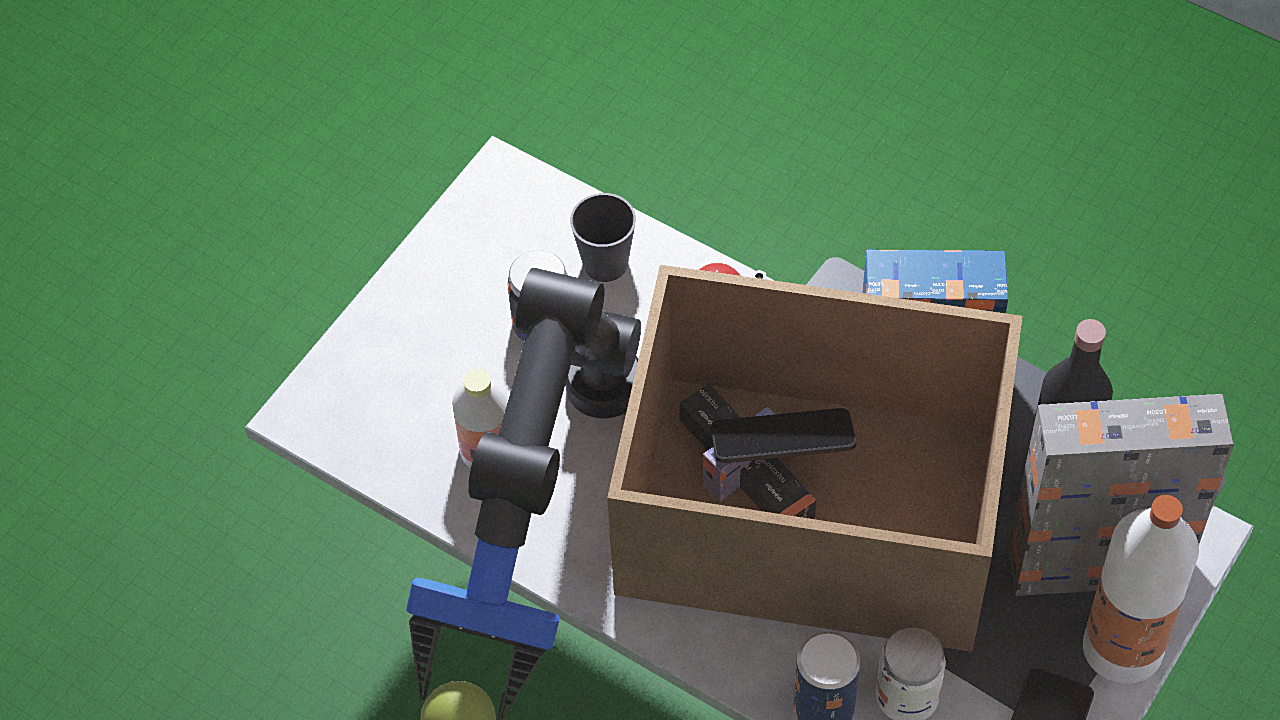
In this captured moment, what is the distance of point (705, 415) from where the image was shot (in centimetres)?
284.9

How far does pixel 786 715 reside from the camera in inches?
106.08

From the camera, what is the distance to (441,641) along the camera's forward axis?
3525 millimetres

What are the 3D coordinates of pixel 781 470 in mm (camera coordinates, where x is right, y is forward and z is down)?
(160, 2807, 125)

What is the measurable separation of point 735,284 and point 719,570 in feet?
1.031

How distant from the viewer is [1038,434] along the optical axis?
254.6 centimetres

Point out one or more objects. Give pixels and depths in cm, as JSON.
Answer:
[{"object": "can", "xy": [826, 678], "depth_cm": 258.3}, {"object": "cup", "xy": [603, 234], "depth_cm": 301.7}]

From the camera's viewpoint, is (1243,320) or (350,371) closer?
(350,371)

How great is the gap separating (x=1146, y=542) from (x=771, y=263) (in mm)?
1445

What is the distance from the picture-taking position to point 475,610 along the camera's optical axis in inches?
100.10

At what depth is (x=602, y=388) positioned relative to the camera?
2.879 m

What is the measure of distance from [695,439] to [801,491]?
0.155 metres

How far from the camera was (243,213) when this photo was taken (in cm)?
393.8

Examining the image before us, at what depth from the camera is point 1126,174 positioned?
393.9 cm

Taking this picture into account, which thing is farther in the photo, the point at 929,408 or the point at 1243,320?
the point at 1243,320

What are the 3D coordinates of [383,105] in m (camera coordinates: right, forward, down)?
(-0.417, 4.049, -0.414)

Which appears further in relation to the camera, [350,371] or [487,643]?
[487,643]

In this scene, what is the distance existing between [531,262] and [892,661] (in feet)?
2.125
